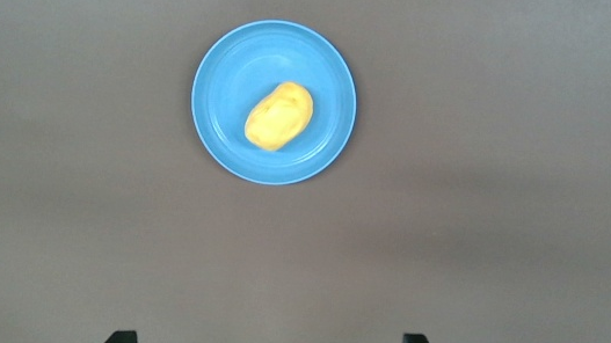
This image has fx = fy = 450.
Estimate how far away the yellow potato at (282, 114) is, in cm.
53.5
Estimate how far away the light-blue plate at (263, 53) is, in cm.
54.6
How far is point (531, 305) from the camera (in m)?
0.640
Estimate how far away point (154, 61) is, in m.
0.551
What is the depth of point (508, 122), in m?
0.568
